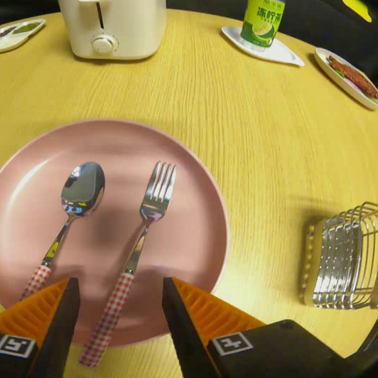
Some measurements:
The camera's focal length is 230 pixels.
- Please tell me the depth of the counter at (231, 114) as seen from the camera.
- 253 millimetres
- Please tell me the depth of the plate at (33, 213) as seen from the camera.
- 157 millimetres
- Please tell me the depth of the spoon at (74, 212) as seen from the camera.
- 165 millimetres
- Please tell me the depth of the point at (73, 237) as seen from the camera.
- 160 millimetres
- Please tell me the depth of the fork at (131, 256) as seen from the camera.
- 157 millimetres
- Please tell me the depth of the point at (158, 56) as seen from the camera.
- 285 millimetres
